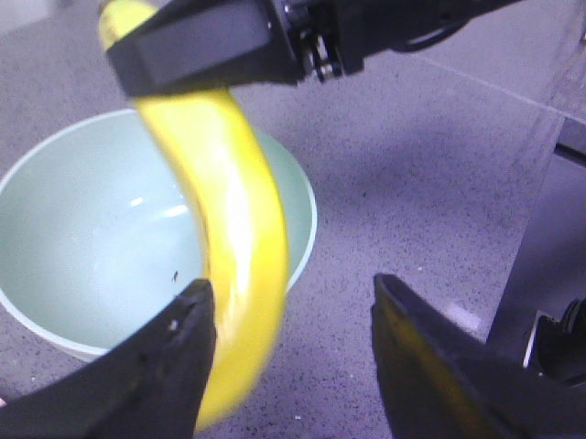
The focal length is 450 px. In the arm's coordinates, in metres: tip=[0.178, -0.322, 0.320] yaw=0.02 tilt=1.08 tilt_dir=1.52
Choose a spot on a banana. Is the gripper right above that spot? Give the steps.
Banana: pixel (202, 133)
Going straight down, the gripper lands: below the picture
Error right in the picture ≈ -0.033 m
Error up in the picture ≈ 0.073 m
Picture right, in the arm's axes = (cos(yaw), sin(yaw)) = (cos(0.02), sin(0.02)) = (1.000, 0.020)
Picture up, in the arm's axes = (-sin(yaw), cos(yaw)) = (-0.020, 1.000)
Move = error right × picture right + error up × picture up = -0.033 × (1.000, 0.020) + 0.073 × (-0.020, 1.000) = (-0.034, 0.072) m
Target = tip + move = (0.178, -0.322) + (-0.034, 0.072) = (0.144, -0.250) m
Length of the move = √((-0.034)² + 0.072²) = 0.080 m
Lined up (within 0.02 m)? 0.080 ≥ 0.02, so no
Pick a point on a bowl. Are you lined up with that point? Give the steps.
Bowl: pixel (101, 246)
Going straight down, the gripper lands: below the picture
Error right in the picture ≈ -0.113 m
Error up in the picture ≈ 0.148 m
Picture right, in the arm's axes = (cos(yaw), sin(yaw)) = (cos(0.02), sin(0.02)) = (1.000, 0.020)
Picture up, in the arm's axes = (-sin(yaw), cos(yaw)) = (-0.020, 1.000)
Move = error right × picture right + error up × picture up = -0.113 × (1.000, 0.020) + 0.148 × (-0.020, 1.000) = (-0.116, 0.146) m
Target = tip + move = (0.178, -0.322) + (-0.116, 0.146) = (0.062, -0.176) m
Length of the move = √((-0.116)² + 0.146²) = 0.186 m
Lined up (within 0.02 m)? 0.186 ≥ 0.02, so no
